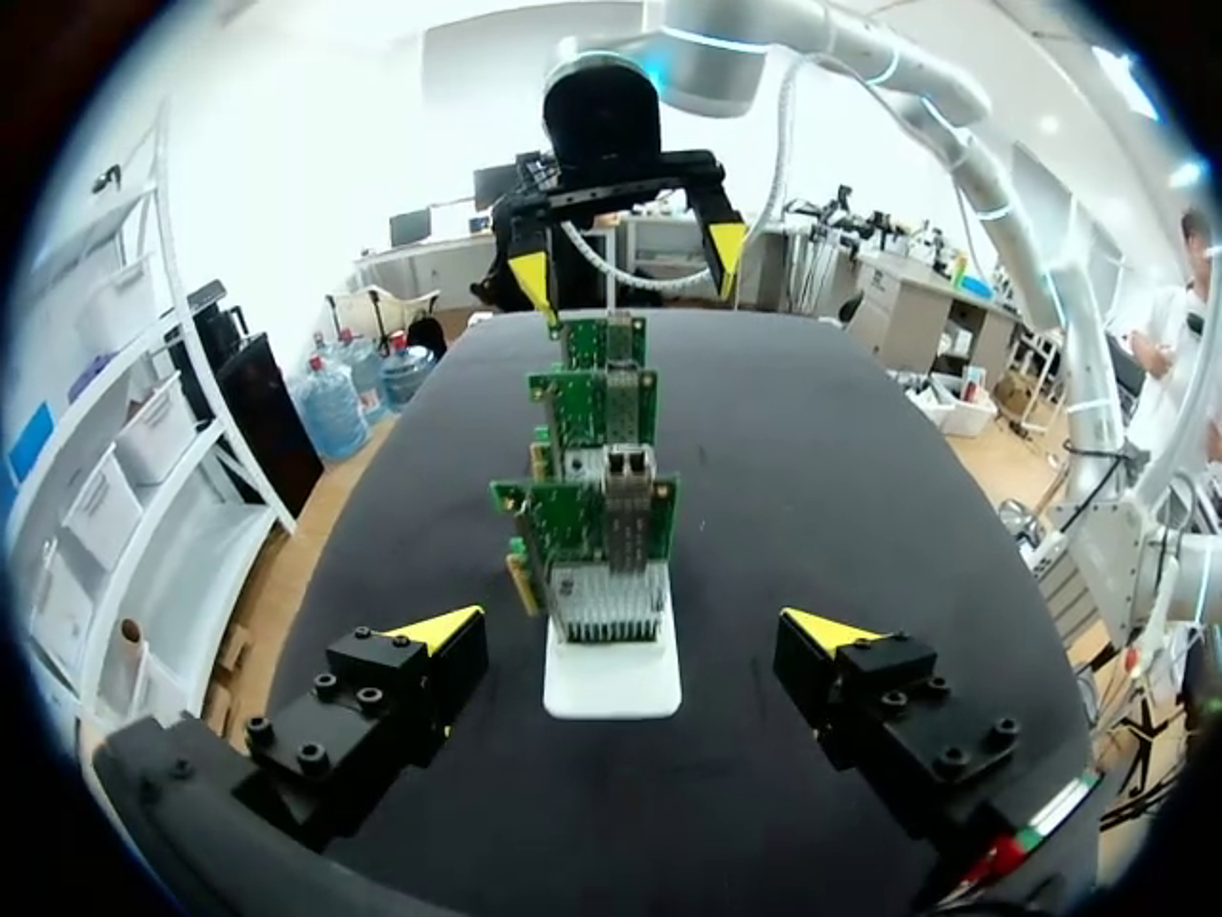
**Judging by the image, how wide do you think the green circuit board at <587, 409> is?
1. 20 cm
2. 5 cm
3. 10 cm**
2

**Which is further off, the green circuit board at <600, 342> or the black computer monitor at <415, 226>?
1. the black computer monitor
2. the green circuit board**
1

